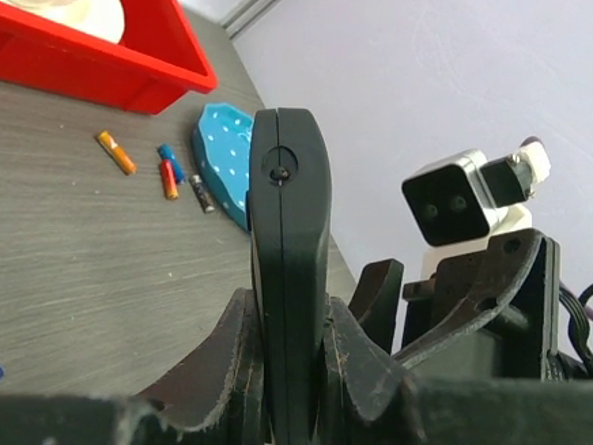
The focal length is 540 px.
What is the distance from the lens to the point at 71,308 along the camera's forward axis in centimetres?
35.9

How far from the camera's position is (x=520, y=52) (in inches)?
28.42

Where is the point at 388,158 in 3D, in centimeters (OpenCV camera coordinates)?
(13.7, -9.5, 79.7)

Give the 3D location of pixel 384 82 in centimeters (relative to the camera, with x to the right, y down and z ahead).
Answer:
(13.1, -20.9, 80.3)

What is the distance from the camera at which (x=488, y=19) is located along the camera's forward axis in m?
0.74

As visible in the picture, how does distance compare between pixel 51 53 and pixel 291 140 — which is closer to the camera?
pixel 291 140

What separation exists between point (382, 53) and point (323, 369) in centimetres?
76.9

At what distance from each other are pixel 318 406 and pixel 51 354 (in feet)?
0.89

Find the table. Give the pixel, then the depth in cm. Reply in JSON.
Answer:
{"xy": [46, 242], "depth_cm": 37.1}

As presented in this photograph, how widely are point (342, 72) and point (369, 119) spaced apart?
0.09 m

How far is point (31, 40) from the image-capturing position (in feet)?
1.20

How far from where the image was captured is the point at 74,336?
0.35 meters

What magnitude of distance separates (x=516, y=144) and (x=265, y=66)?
1.363ft

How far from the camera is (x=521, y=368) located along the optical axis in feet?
0.63

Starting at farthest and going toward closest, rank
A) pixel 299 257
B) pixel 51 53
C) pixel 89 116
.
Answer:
1. pixel 89 116
2. pixel 51 53
3. pixel 299 257

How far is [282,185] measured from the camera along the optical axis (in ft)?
0.29

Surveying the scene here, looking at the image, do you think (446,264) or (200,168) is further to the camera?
(200,168)

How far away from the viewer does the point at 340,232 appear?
0.82 m
